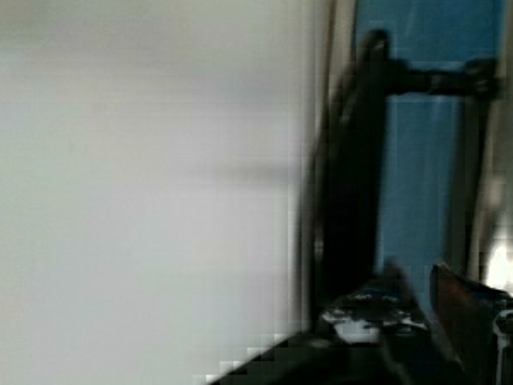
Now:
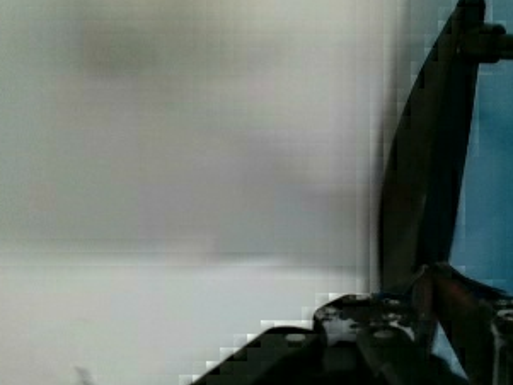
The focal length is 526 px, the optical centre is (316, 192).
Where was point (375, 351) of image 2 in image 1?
on the gripper
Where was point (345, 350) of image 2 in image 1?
on the gripper
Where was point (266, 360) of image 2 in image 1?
on the gripper
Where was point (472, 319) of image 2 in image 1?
on the gripper
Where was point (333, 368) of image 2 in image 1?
on the gripper
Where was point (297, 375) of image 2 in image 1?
on the gripper
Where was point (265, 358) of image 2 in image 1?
on the gripper
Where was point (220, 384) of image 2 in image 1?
on the gripper
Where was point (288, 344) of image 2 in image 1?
on the gripper
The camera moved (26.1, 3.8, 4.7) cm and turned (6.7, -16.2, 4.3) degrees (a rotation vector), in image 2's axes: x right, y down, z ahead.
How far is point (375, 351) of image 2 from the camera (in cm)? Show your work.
Match in image 1: it moves with the camera, so can't triangulate
Depth by eye ≈ 9.9 cm
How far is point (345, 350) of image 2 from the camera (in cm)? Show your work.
Match in image 1: it moves with the camera, so can't triangulate
Depth by eye ≈ 11.3 cm
